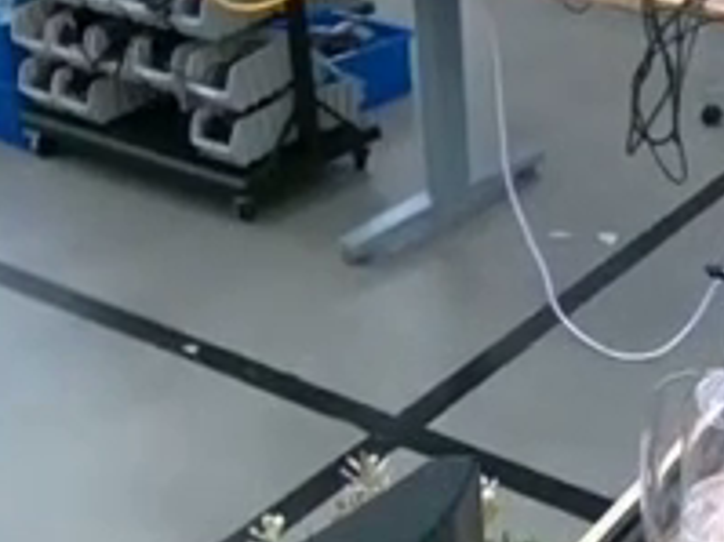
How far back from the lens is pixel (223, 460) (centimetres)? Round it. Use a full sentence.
Pixel (223, 460) has a depth from the camera of 230 centimetres.
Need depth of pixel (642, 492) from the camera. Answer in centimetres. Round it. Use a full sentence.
Measured from the camera, pixel (642, 492) is 61 centimetres away.
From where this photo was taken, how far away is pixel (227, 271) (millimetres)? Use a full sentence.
The estimated depth of pixel (227, 271) from the camera is 2970 millimetres.
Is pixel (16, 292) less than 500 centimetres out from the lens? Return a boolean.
True
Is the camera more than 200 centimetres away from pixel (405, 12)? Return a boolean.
True
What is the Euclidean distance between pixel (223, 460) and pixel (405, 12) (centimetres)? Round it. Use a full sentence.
From pixel (223, 460) to pixel (405, 12) it is 206 centimetres.
